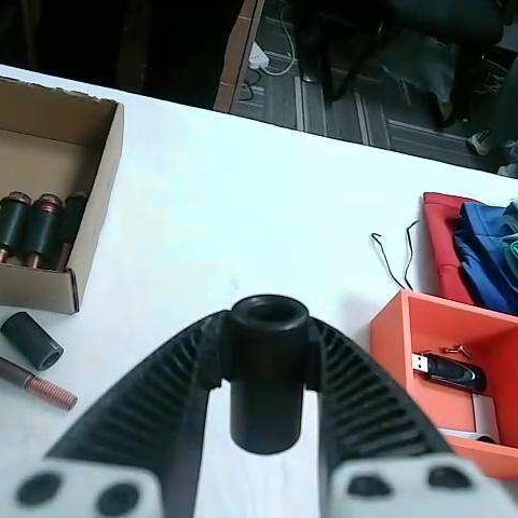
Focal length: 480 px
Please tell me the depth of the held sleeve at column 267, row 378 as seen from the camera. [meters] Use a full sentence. The distance from the camera to the held sleeve at column 267, row 378 is 0.131 m.
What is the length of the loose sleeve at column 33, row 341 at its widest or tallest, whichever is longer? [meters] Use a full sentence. The maximum extent of the loose sleeve at column 33, row 341 is roughly 0.037 m.
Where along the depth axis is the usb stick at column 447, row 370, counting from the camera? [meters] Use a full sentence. In camera coordinates, the usb stick at column 447, row 370 has a depth of 0.349 m.
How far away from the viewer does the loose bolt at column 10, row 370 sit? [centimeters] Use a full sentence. The loose bolt at column 10, row 370 sits 27.4 cm from the camera.
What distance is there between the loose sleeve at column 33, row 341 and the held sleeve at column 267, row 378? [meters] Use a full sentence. The distance from the loose sleeve at column 33, row 341 to the held sleeve at column 267, row 378 is 0.208 m.
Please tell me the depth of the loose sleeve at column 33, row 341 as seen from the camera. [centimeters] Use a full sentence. Measured from the camera, the loose sleeve at column 33, row 341 is 28.3 cm away.
